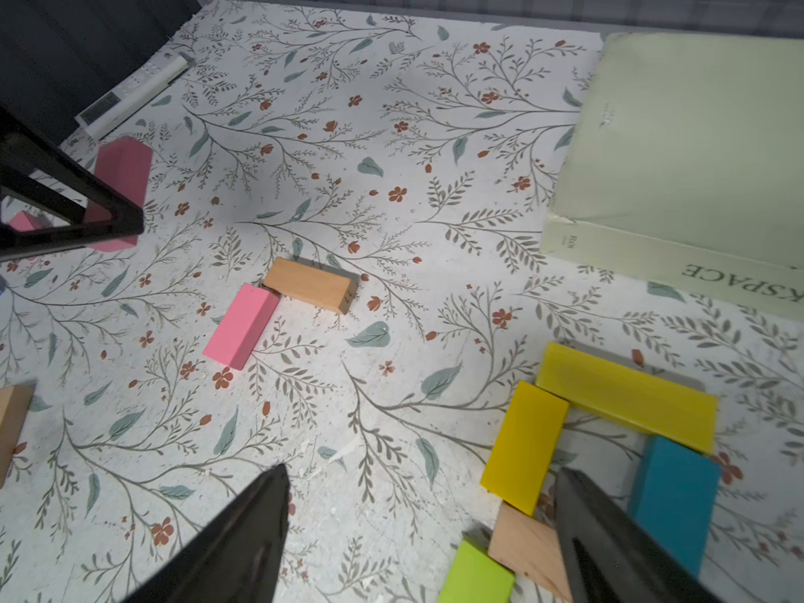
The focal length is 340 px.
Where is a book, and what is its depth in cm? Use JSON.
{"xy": [741, 157], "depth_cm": 20.6}
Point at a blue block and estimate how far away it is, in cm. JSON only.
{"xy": [675, 490], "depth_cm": 16.9}
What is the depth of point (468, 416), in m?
0.216
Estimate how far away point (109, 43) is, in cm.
49.2
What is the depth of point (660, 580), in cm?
6.1
